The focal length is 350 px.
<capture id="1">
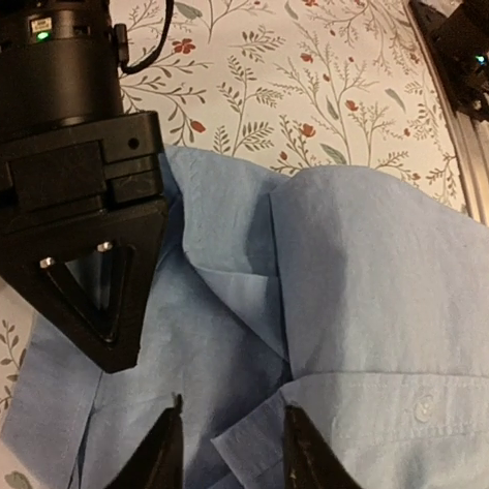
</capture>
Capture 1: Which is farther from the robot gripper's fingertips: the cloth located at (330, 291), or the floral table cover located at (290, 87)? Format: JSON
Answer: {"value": "floral table cover"}
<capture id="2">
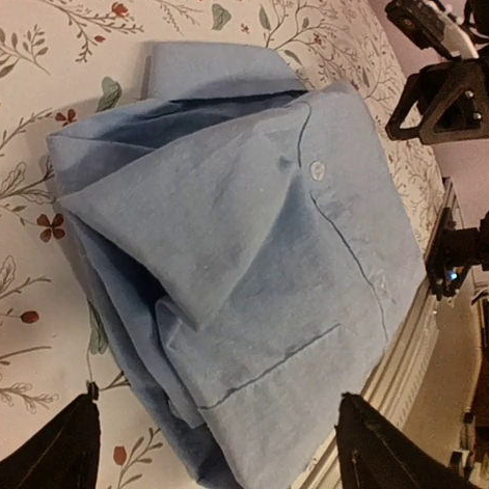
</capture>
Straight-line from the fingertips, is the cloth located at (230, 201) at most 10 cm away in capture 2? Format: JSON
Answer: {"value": true}
